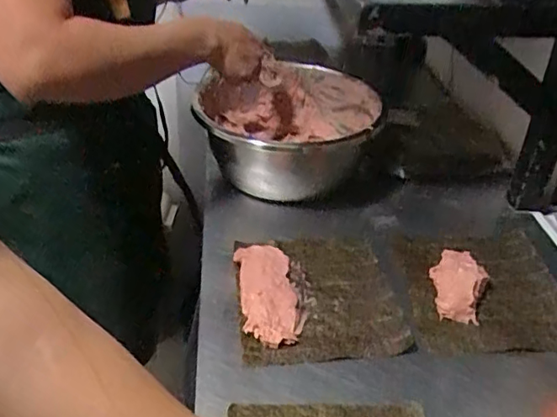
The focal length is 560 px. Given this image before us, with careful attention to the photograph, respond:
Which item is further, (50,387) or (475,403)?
(475,403)

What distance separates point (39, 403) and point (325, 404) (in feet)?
1.241

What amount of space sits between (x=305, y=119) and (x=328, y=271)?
1.335 feet

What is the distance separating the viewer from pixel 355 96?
89.8 centimetres

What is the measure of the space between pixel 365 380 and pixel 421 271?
0.617 feet

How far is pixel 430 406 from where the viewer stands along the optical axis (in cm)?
55.8

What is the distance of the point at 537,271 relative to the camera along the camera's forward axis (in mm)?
694

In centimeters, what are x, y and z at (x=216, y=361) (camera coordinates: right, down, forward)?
(-6.7, 16.5, 60.4)

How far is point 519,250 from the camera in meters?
0.715

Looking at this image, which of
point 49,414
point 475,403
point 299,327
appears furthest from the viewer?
point 299,327

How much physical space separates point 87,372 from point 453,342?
1.591 feet

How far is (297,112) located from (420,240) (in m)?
0.385

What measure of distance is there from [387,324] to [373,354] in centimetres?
5.1

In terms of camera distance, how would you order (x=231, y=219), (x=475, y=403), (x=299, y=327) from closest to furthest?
1. (x=475, y=403)
2. (x=299, y=327)
3. (x=231, y=219)

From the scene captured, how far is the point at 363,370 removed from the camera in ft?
1.935

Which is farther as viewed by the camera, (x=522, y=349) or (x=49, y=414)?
(x=522, y=349)

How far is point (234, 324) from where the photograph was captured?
633 mm

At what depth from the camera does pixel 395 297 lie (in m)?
0.675

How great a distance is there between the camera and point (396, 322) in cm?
64.3

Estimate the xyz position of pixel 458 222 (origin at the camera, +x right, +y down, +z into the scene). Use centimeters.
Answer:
(28.9, 2.2, 89.9)

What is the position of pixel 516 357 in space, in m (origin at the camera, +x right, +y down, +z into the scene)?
(0.259, 0.162, 0.609)

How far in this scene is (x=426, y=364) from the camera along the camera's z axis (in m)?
0.605
